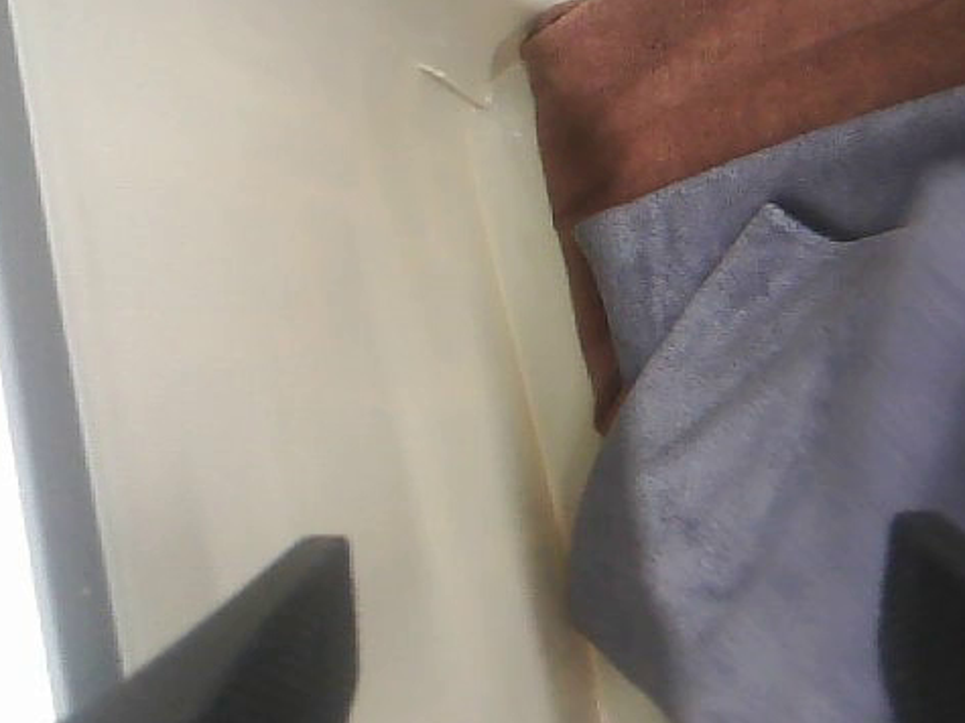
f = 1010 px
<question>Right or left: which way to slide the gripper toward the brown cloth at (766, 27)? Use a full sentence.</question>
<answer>Relative to the gripper, the brown cloth at (766, 27) is on the right.</answer>
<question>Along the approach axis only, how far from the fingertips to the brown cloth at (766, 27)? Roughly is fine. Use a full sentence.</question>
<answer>The approach-axis offset between the TCP and the brown cloth at (766, 27) is 25 cm.</answer>
